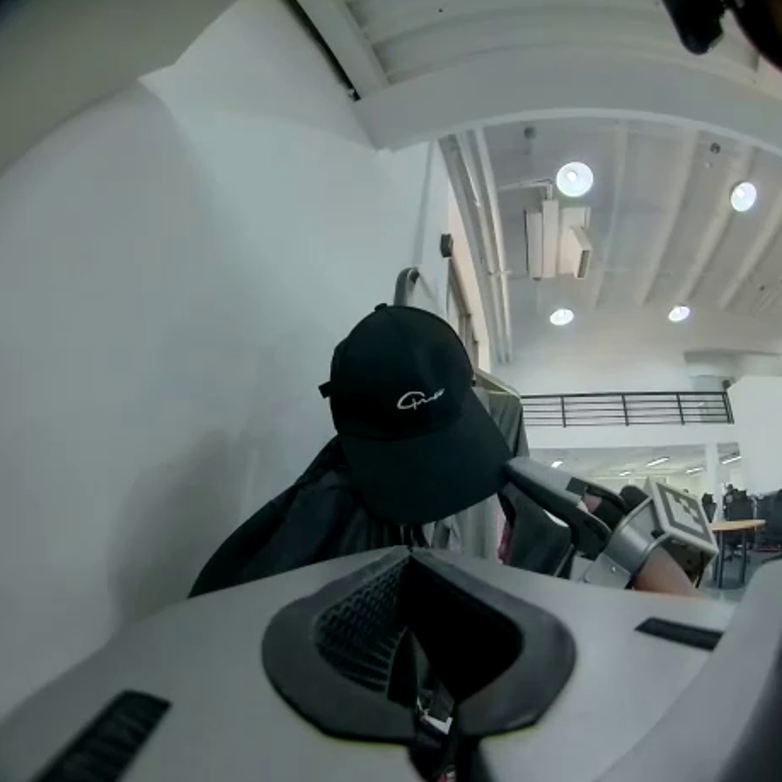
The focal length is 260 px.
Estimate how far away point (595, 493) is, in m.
0.18
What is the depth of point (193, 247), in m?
0.27
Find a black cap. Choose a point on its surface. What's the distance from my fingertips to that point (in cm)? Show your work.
Where the fingertips would meet: at (425, 543), depth: about 11.0 cm
Black cap: at (425, 450), depth: about 23.5 cm
Forward = object depth - fingertip depth = 23.5 - 11.0 = 12.5 cm
Right of the fingertips: about 0.8 cm
Down from the fingertips: about -3.0 cm
Distance = sqrt(forward^2 + right^2 + down^2) = sqrt(12.5^2 + 0.8^2 + (-3.0)^2) = 12.9 cm
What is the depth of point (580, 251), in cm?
300.7
